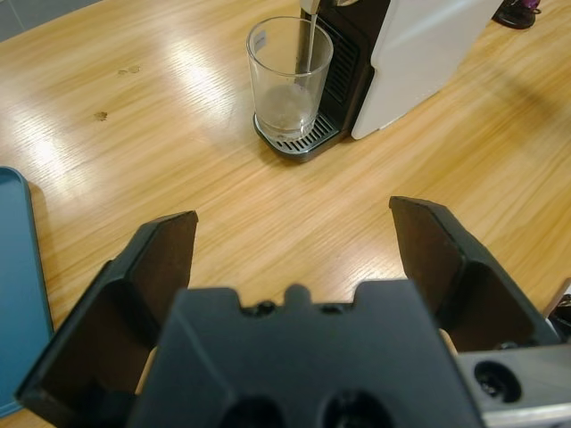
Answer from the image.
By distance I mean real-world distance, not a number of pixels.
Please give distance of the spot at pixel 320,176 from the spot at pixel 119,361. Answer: 266 millimeters
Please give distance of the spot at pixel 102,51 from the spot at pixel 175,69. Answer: 105 millimeters
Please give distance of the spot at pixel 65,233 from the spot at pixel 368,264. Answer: 304 millimeters
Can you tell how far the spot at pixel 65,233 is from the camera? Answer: 259 millimeters
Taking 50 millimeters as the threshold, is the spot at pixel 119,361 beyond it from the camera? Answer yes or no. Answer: yes
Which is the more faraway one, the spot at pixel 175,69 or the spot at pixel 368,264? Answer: the spot at pixel 175,69
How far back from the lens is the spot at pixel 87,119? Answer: 307 millimeters
